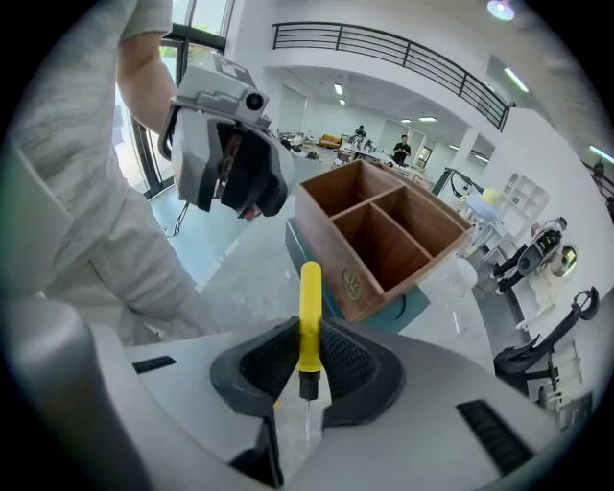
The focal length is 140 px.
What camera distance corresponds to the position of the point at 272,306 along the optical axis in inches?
8.59

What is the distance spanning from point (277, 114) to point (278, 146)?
501.7 cm

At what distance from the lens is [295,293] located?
0.238m

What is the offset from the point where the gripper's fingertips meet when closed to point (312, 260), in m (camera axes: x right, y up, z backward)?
(0.010, 0.034, -0.096)

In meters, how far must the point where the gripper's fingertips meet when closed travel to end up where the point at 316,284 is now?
0.027

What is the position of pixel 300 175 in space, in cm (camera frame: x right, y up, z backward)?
(-18.0, 142.2, -267.4)

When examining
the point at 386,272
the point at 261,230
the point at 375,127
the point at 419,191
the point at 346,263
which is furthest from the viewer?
the point at 375,127

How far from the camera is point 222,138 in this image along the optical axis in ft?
0.325

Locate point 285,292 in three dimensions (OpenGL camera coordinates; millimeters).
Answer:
(-42, -78, -237)

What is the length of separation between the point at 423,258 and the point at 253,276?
0.822 feet

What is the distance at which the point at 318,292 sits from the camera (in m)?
0.114

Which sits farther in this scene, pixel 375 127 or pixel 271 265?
pixel 375 127

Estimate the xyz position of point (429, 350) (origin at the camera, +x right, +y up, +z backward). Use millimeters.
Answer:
(53, -46, -45)

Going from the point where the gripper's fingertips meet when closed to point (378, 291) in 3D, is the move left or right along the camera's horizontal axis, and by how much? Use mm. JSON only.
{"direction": "right", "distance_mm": 58}

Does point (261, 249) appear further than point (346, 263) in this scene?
Yes

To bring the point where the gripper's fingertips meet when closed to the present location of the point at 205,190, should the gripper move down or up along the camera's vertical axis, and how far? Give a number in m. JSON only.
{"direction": "up", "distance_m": 0.079}

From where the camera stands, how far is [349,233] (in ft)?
0.584

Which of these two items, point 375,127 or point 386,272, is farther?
point 375,127

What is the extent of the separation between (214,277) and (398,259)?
287 mm

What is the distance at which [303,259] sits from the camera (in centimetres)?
21.5

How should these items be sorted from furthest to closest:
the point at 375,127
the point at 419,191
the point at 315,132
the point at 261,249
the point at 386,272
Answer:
1. the point at 315,132
2. the point at 375,127
3. the point at 261,249
4. the point at 419,191
5. the point at 386,272

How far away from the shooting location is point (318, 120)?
4111mm

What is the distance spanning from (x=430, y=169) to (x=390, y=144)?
151.2cm

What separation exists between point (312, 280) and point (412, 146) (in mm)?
5767

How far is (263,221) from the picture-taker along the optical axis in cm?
35.9

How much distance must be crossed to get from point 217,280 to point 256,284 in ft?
0.245

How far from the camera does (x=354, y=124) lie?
12.886 ft
